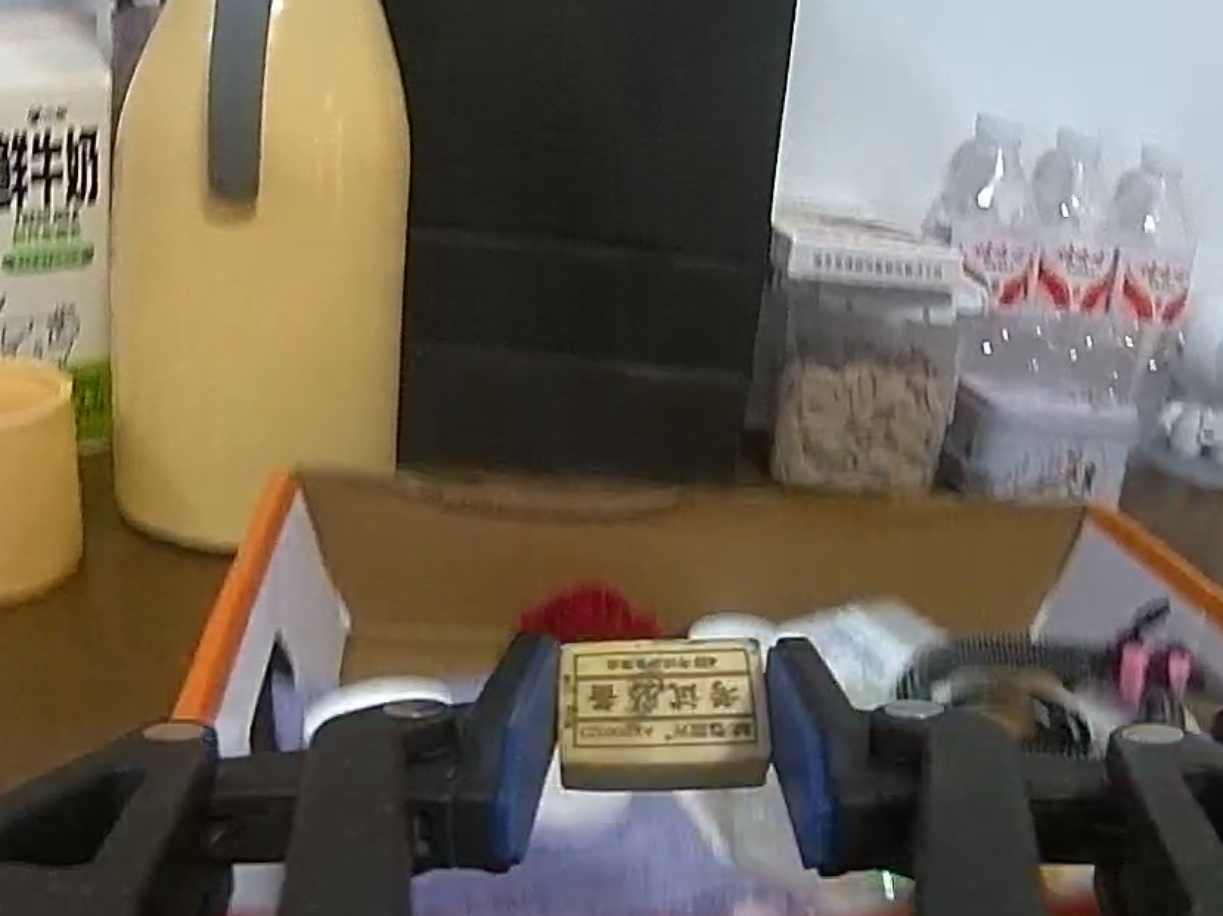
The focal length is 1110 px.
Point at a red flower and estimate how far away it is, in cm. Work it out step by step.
Location: (583, 608)
Endpoints: (519, 616), (640, 609)
Size in the image = √((640 − 519)² + (616 − 609)²) = 121 px
Physical size ≈ 4.4 cm
Distance from the camera = focal length × physical size / size in the image = 1110 × 4.4 / 121 = 40.4 cm
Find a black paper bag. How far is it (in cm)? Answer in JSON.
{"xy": [595, 174], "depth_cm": 58.1}
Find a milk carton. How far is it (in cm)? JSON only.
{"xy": [42, 198], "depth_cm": 49.1}
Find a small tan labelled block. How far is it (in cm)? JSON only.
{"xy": [661, 716], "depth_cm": 13.4}
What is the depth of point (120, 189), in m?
0.43
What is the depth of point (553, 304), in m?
0.59
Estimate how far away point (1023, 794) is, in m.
0.09
